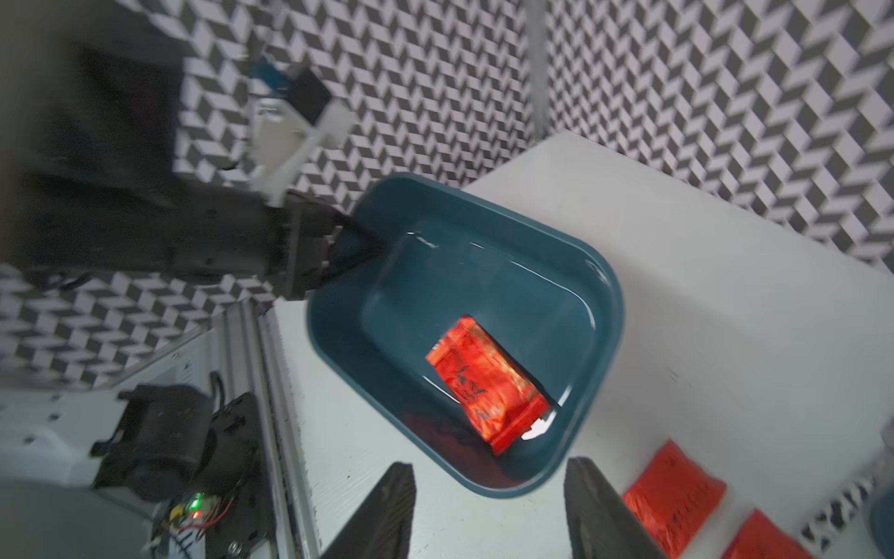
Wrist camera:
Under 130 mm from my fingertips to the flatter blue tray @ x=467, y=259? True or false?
false
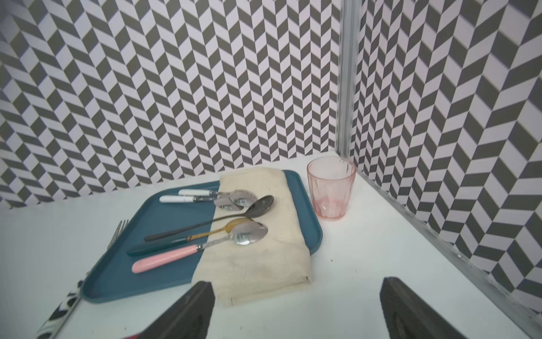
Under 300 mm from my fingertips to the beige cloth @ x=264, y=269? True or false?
true
